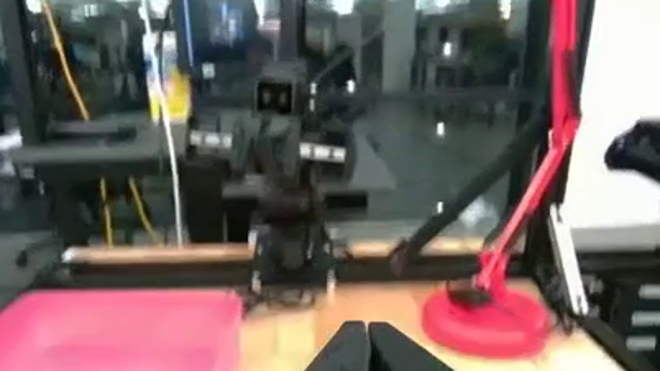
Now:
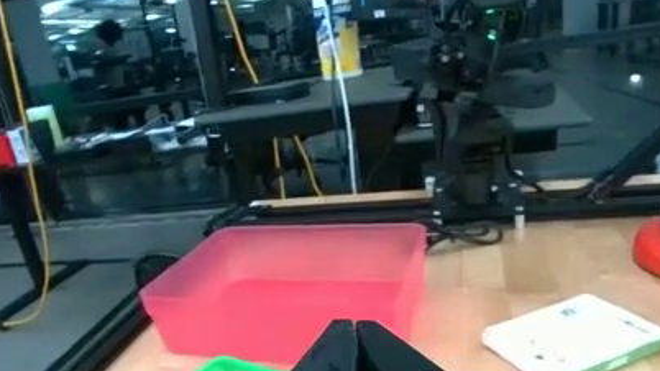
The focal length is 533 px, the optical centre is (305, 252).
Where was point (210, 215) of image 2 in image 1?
[24, 242]
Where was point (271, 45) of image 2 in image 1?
[103, 62]
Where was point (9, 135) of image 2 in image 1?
out of view
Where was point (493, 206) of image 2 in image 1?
[308, 270]
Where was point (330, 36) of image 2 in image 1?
[158, 83]
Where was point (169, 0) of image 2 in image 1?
out of view
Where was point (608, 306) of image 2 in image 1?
out of view
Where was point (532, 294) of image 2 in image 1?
hidden
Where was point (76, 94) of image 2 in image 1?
out of view
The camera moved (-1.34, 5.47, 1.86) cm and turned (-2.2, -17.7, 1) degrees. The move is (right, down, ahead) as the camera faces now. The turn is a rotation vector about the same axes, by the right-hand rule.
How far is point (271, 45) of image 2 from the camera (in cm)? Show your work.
In image 1: (103, 62)
Lens distortion: small
Corrected for the turn = (103, 62) rotated by (2.2, 17.7, -1) degrees = (272, 54)
Parallax in y = 54 - 45 = 9 px, too small to triangulate
Depth by eye ≈ 314.8 cm
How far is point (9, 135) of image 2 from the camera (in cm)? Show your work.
In image 1: out of view, so can't triangulate
Depth by eye ≈ 220.5 cm
